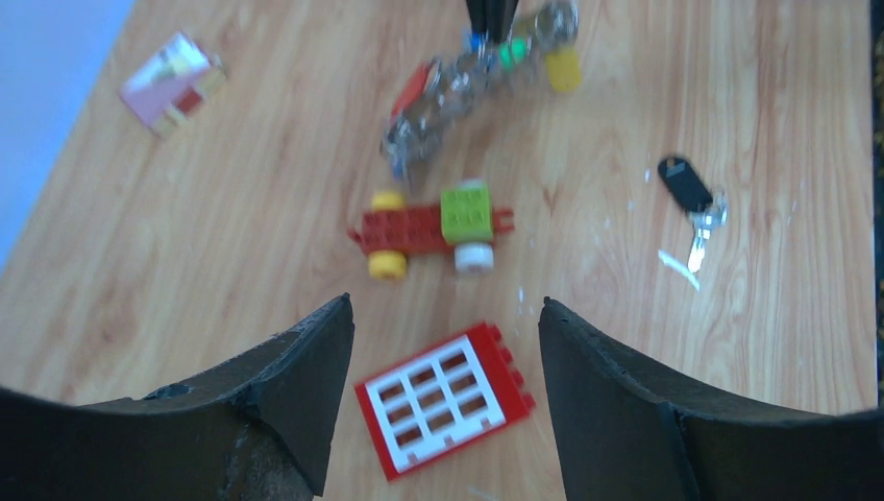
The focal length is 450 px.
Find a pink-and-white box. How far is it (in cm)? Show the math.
Pixel: (172, 85)
Edge pixels: (138, 118), (205, 51)
Apparent size = √((205 − 138)² + (118 − 51)²) = 95 px
Actual size ≈ 9.0 cm
Distance = focal length × actual size ÷ apparent size = 450 × 9.0 ÷ 95 = 42.6 cm
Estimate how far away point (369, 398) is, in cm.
28.5
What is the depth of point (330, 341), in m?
0.118
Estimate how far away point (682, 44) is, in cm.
35.0
